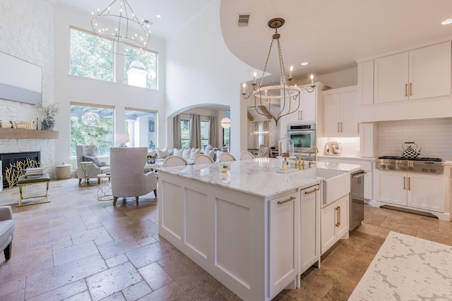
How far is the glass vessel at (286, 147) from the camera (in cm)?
287.9
